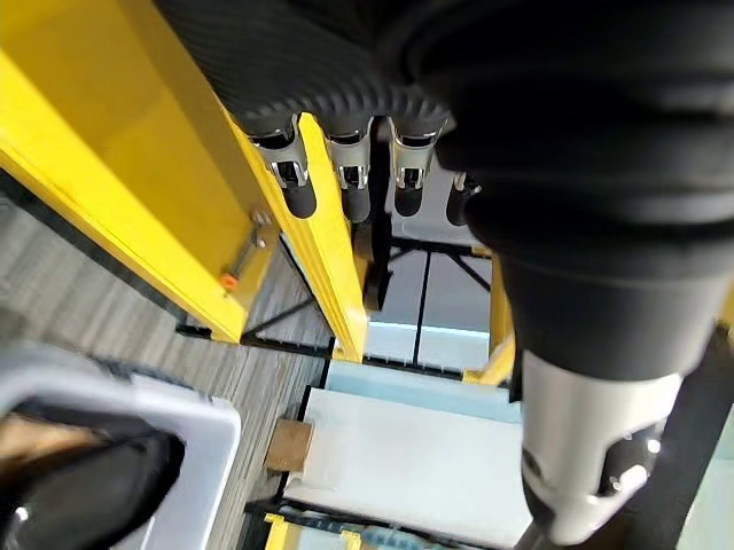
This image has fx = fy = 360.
Measured from the camera, the surface at x=571, y=164 is 1.9 in away.
The surface at x=648, y=347 appears at a camera distance of 2.2 in.
The range from the camera to the surface at x=586, y=533 is 3.0 in.
The distance between the camera and the surface at x=178, y=289 comes out to 28.2 in.
The distance separating the surface at x=178, y=289 and the surface at x=43, y=177 is roughly 11.7 in.
The surface at x=580, y=75 is at a depth of 1.8 in.
Along the camera's viewing axis, the surface at x=53, y=162 is 18.4 in out.
